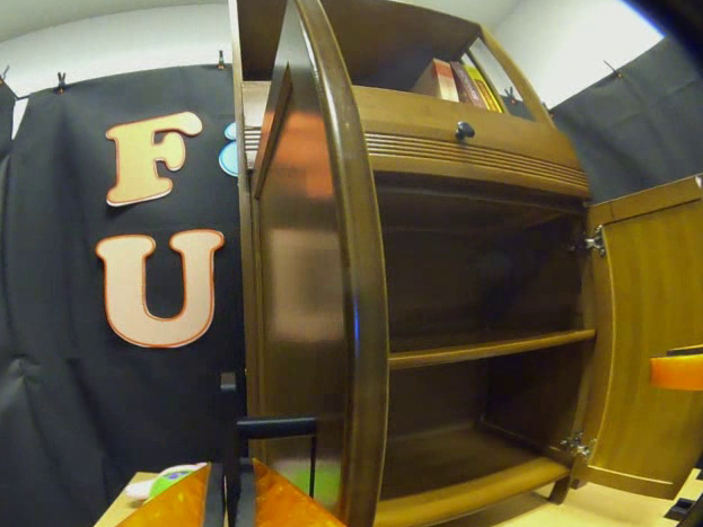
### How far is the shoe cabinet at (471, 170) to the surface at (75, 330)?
95.4 cm

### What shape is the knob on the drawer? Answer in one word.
Round

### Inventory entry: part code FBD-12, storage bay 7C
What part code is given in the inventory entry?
FBD-12

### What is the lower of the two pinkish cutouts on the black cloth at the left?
It is a cutout of the letter U.

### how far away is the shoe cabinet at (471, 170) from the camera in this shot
45.2 cm

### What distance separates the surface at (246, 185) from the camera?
37.5 cm

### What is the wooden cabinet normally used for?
Storing things

